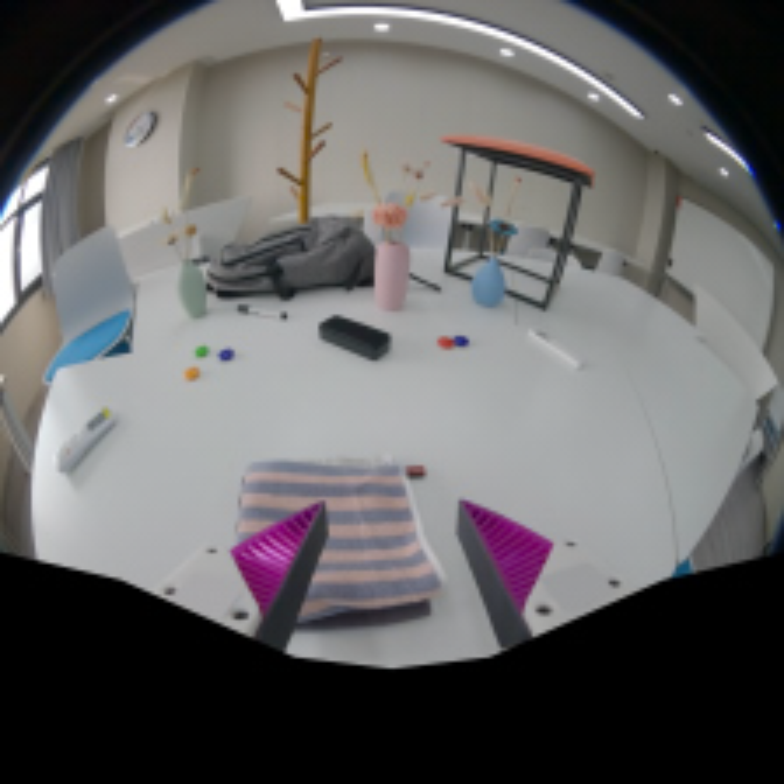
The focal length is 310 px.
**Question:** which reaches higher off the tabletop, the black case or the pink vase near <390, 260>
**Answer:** pink vase

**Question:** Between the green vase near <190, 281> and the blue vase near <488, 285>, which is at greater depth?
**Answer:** blue vase

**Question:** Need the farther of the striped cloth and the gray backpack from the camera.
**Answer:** gray backpack

